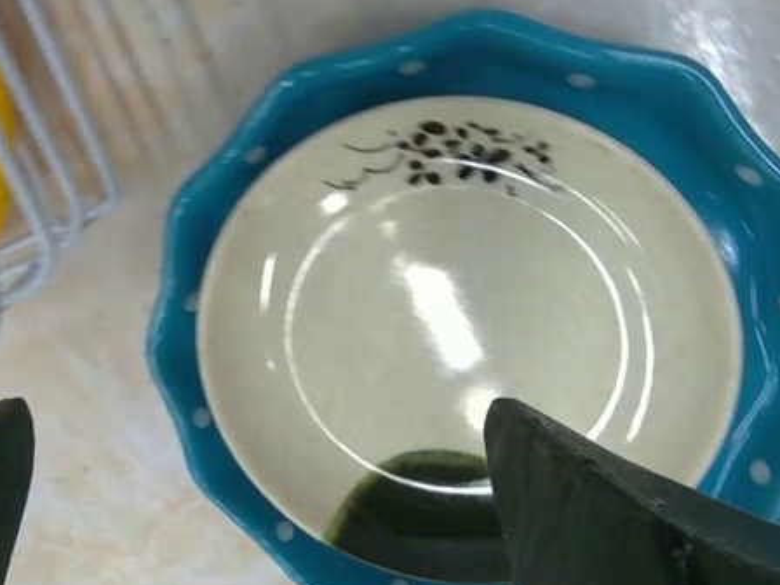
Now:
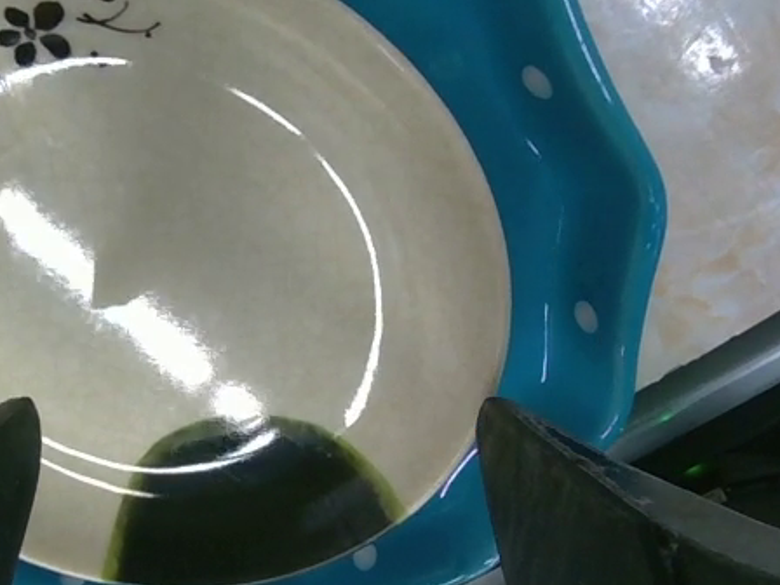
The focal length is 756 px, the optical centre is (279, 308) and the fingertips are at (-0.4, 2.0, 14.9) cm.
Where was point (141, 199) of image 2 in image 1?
[489, 285]
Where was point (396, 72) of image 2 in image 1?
[712, 269]
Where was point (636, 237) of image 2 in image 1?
out of view
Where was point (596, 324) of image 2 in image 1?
[768, 479]
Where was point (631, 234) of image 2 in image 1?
out of view
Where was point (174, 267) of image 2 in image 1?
[487, 335]
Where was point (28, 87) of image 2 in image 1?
[455, 192]
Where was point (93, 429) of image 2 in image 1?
[359, 427]
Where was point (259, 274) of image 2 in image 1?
[543, 362]
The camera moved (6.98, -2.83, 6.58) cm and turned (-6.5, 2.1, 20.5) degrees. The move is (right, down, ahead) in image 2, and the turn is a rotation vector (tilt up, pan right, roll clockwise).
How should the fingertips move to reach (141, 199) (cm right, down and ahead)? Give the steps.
Same point in image 1: (489, 285)
Lens distortion: small
With the camera's turn undone = (489, 285) rotated by (6.5, -2.1, -20.5) degrees = (426, 133)
Shift in x = 426 - 141 = 285 px
Pixels from centre = 426 - 279 = 147 px
Depth = (focal length × move right - pixels from centre × move ahead) / shift = (756 × 6.98 - 147 × 6.58) / 285 = (5276.88 - 967.26) / 285 = 4309.62 / 285 = 15.1 cm
Right of the camera = (x - centre x) × depth / focal length = (141 - 279) × 15.1 / 756 = -2.8 cm
Down from the camera = (y - centre y) × depth / focal length = (199 - 308) × 15.1 / 756 = -2.2 cm
From the fingertips = (right, down, depth) - fingertips = (-2.8, -2.2, 15.1) - (-0.4, 2.0, 14.9) = (-2.4, -4.2, 0.2) cm
If I closed now, would that point be between the fingertips? no
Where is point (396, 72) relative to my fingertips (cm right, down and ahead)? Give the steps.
Same point in image 1: (712, 269)
Lens distortion: small
With the camera's turn undone = (712, 269) rotated by (6.5, -2.1, -20.5) degrees = (630, 40)
Shift in x = 630 - 396 = 234 px
Pixels from centre = 630 - 279 = 351 px
Depth = (focal length × move right - pixels from centre × move ahead) / shift = (756 × 6.98 - 351 × 6.58) / 234 = (5276.88 - 2309.58) / 234 = 2967.3 / 234 = 12.7 cm
Right of the camera = (x - centre x) × depth / focal length = (396 - 279) × 12.7 / 756 = 2.0 cm
Down from the camera = (y - centre y) × depth / focal length = (72 - 308) × 12.7 / 756 = -4.0 cm
From the fingertips = (right, down, depth) - fingertips = (2.0, -4.0, 12.7) - (-0.4, 2.0, 14.9) = (2.4, -6.0, -2.2) cm
If I closed now, would that point be between the fingertips? no
